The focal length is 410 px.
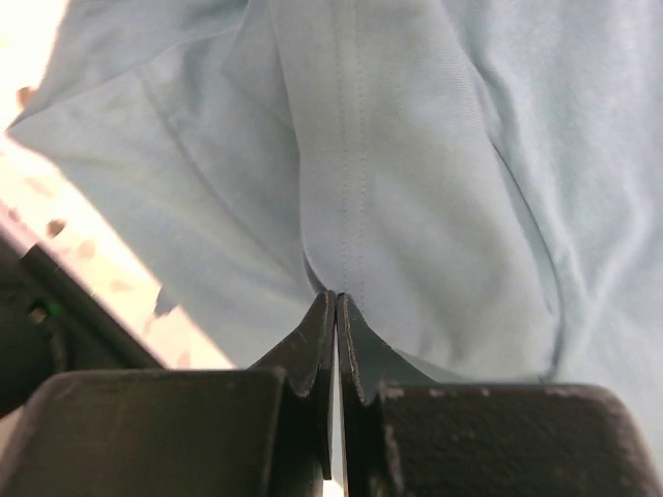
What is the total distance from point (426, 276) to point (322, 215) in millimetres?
53

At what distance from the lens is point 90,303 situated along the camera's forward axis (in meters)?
0.228

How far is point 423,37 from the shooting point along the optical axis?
0.155 m

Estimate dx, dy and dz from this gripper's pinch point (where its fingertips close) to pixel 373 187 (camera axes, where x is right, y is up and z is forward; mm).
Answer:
(16, 46, 24)

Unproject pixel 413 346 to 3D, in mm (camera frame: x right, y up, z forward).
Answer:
(35, -43, 192)

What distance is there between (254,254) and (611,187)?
6.56 inches

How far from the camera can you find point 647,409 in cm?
19.6

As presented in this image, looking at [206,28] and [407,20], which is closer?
[407,20]

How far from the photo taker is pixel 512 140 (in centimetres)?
17.2

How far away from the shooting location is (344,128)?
0.169m

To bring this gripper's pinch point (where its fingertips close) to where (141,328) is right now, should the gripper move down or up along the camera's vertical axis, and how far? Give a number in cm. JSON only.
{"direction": "down", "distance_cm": 2.4}

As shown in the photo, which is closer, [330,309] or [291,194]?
[330,309]

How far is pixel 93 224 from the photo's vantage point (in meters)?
0.219

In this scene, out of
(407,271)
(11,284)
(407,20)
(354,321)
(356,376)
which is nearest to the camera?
(356,376)

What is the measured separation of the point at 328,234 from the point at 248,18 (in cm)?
10.1

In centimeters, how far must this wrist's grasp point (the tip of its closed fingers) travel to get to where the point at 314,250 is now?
3.9

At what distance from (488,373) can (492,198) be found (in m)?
0.083

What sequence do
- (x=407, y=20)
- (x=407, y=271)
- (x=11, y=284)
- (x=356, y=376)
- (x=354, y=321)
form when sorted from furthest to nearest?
1. (x=11, y=284)
2. (x=407, y=271)
3. (x=407, y=20)
4. (x=354, y=321)
5. (x=356, y=376)

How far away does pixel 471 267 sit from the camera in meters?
0.175

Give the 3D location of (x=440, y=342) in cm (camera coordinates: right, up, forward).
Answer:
(4.7, -4.1, 19.1)

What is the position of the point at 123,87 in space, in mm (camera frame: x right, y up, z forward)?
(-98, 76, 182)

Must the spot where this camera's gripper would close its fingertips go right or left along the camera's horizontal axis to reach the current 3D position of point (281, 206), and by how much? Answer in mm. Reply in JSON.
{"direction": "left", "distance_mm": 27}

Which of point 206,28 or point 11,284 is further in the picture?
point 11,284

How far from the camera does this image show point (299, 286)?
0.674ft

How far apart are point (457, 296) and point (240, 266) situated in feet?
0.351

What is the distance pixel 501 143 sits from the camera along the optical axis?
0.173m

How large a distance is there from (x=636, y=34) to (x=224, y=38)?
17.4cm
